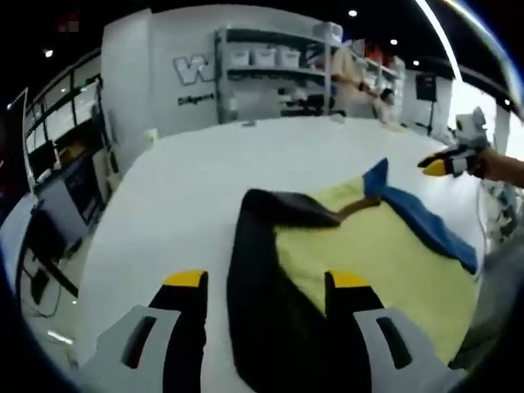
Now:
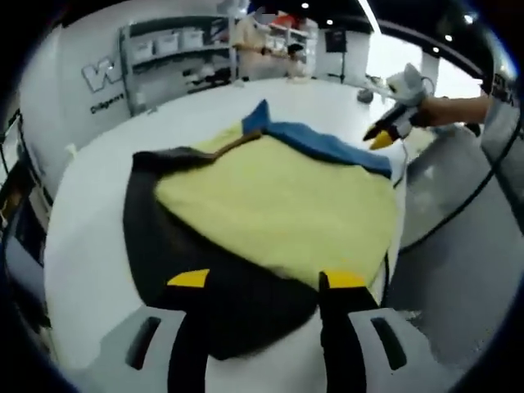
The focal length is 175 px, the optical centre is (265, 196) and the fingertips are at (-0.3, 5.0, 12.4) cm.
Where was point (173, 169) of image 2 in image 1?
[294, 221]
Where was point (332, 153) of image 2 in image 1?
[435, 237]
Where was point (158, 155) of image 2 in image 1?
[282, 201]
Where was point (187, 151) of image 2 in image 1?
[312, 204]
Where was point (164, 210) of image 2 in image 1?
[284, 277]
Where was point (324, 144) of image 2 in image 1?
[431, 224]
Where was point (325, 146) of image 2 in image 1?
[431, 227]
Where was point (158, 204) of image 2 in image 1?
[279, 268]
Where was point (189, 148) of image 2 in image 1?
[312, 199]
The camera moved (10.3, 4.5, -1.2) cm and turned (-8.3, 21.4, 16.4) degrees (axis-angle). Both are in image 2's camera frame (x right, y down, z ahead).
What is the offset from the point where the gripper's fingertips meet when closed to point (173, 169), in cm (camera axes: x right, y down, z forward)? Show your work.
Match in image 1: (294, 221)
Lens distortion: too large to triangulate
Depth by eye ≈ 25.8 cm
Right of the camera ≈ -15.2 cm
Down from the camera ≈ -4.6 cm
Offset = (right, down, depth) - fingertips = (-15.2, -4.6, 25.8) - (-0.3, 5.0, 12.4) = (-14.9, -9.6, 13.4) cm
Would the fingertips close on that exact spot? no
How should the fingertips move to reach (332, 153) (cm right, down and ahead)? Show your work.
Match in image 1: (435, 237)
Lens distortion: too large to triangulate
Depth by eye ≈ 28.4 cm
Right of the camera ≈ 11.6 cm
Down from the camera ≈ -7.6 cm
Offset = (right, down, depth) - fingertips = (11.6, -7.6, 28.4) - (-0.3, 5.0, 12.4) = (11.9, -12.6, 16.0) cm
Would the fingertips close on that exact spot? no
